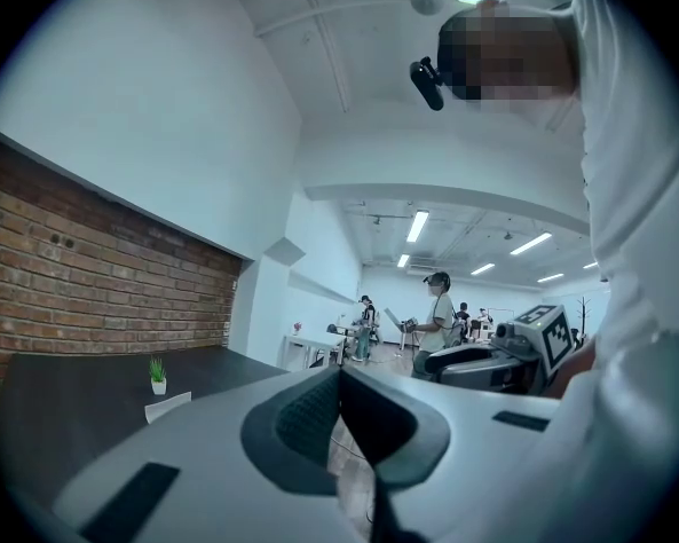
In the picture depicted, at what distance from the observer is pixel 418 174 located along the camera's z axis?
120.8 cm

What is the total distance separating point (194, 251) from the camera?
0.847 metres

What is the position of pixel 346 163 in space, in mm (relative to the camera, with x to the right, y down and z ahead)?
(63, -944, 1375)

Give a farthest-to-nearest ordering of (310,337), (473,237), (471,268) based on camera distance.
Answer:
1. (471,268)
2. (473,237)
3. (310,337)

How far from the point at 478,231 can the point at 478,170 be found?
3239 mm

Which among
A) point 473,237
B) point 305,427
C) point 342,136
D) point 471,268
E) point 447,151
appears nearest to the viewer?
point 305,427

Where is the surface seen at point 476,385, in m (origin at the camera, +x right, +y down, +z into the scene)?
(0.148, 0.120, 0.135)

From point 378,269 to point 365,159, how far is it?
14.340 feet

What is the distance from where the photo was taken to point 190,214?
69.4 cm

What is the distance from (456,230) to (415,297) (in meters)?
2.299

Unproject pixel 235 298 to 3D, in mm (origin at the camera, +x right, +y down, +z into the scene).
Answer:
(-798, 202, 1192)

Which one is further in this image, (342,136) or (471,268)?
(471,268)

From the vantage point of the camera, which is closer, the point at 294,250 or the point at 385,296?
the point at 294,250

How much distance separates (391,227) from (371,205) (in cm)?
95.4

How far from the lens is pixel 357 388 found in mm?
86

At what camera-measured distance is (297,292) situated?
2.248 m

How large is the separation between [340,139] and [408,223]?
105.79 inches

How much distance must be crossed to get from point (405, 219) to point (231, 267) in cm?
338.9

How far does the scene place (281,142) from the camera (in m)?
1.304

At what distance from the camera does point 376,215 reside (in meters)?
3.349

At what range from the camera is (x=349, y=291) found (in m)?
4.355

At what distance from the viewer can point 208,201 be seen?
30.93 inches
